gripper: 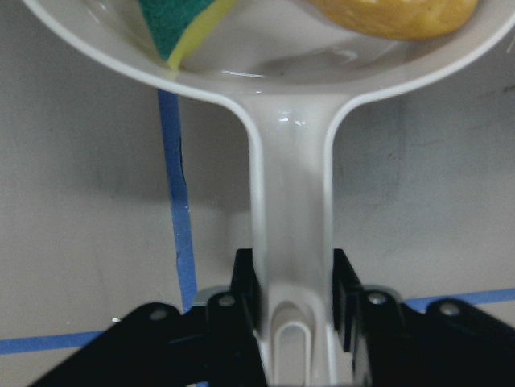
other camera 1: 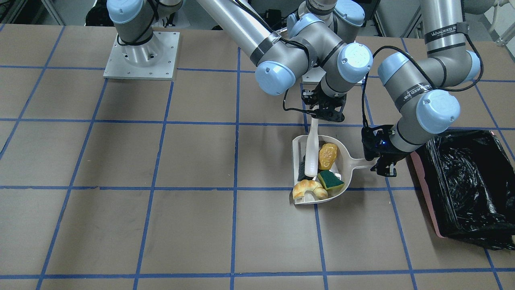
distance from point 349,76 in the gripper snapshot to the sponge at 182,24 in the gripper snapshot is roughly 7.7 cm
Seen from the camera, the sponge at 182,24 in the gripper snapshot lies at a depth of 15.6 cm.
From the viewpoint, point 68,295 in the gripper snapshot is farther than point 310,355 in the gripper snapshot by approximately 7.2 cm.
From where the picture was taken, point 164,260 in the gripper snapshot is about 21.9 cm away.
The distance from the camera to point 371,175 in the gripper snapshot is 22.3 cm.
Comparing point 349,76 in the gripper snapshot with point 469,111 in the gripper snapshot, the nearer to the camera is point 349,76 in the gripper snapshot.
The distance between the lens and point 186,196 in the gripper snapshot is 21.3 cm.
